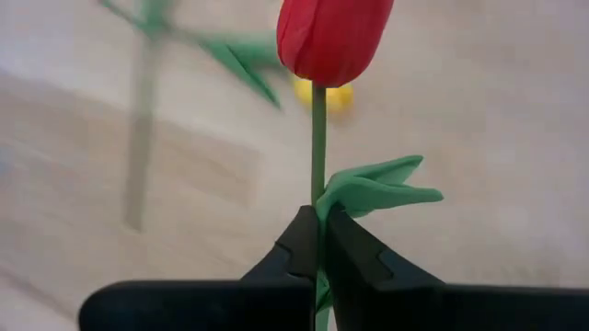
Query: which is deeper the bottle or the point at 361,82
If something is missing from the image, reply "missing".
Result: missing
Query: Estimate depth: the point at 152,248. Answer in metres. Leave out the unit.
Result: 0.253
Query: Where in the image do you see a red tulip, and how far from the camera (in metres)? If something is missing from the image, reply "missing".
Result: 331,37, 0.086 metres
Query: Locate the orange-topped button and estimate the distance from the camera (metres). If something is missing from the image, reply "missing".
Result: missing
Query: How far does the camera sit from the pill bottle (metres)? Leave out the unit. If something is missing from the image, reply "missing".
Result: missing
